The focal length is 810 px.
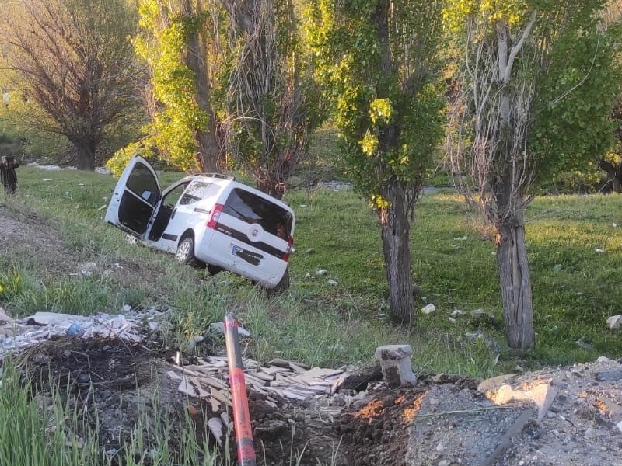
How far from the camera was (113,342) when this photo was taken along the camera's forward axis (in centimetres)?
605

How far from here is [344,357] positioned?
8.09 m

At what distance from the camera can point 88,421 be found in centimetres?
475

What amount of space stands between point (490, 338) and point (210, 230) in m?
5.01

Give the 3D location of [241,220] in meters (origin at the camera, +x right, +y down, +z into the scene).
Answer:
(-1.11, -0.19, 12.73)

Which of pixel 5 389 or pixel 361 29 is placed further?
pixel 361 29

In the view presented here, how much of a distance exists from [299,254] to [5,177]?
6821mm

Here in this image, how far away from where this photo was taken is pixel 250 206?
12.9 m

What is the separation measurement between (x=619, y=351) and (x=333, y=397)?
9211mm

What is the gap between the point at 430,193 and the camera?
28.1 metres

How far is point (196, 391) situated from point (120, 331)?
128cm

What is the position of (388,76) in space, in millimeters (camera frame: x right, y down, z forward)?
(1182, -2441, 12713)

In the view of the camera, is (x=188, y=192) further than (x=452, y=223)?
No

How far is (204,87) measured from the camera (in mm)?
14164

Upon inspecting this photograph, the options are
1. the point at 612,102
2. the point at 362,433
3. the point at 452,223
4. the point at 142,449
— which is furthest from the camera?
the point at 452,223

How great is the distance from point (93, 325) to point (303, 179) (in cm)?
2218

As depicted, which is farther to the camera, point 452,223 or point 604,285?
point 452,223

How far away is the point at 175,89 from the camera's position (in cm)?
1383

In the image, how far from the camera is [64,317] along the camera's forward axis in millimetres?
6907

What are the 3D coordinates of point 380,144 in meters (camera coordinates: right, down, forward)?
(1.09, -1.41, 13.08)

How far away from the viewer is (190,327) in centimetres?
685

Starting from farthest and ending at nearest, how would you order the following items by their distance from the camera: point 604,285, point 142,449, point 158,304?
point 604,285, point 158,304, point 142,449

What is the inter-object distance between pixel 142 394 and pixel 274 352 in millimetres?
2291
